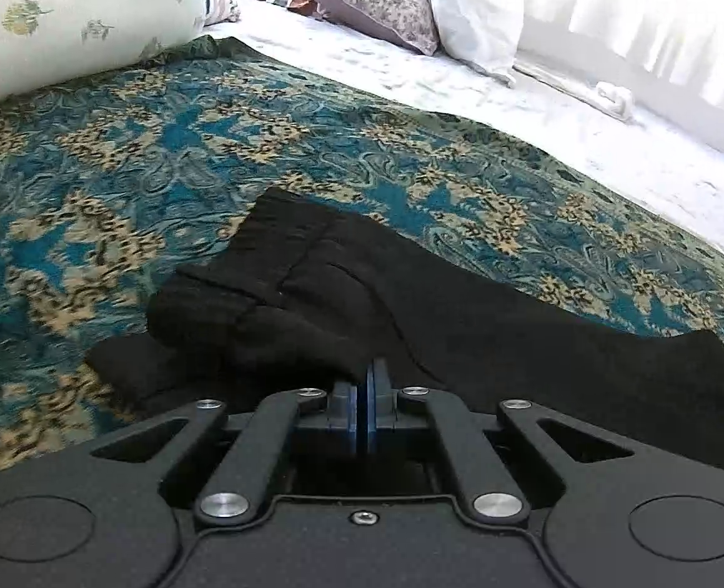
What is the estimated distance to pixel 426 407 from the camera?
10.2cm

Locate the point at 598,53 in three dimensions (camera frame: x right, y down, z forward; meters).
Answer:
(0.804, -0.796, 1.276)

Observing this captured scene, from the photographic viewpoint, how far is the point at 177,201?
1.032 feet

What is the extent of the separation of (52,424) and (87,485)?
147 mm

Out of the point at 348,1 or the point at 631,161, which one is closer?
the point at 631,161

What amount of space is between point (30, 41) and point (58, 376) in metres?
0.364

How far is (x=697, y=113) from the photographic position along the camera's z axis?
1.226 m

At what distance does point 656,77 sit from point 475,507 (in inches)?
67.06

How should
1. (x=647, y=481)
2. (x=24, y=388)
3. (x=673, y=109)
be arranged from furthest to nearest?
(x=673, y=109)
(x=24, y=388)
(x=647, y=481)

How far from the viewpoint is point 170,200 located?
31.4 centimetres

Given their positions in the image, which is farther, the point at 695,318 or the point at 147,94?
the point at 147,94

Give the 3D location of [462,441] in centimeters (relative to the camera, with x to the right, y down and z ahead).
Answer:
(1.8, 2.7, 8.1)

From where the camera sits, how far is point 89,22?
1.252 ft

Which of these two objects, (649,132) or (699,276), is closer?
(699,276)

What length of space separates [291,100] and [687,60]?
146.3 cm

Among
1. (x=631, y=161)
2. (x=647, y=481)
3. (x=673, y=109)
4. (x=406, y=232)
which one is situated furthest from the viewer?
(x=673, y=109)

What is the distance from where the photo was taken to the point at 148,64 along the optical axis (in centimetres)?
51.6

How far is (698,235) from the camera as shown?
0.541m

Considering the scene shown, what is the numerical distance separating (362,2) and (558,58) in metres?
0.813

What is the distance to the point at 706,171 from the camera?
89.9cm

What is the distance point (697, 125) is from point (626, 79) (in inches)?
12.40

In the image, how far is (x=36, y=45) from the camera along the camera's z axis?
1.086 ft

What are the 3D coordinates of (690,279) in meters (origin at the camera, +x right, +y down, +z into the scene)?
(0.360, -0.008, 0.420)
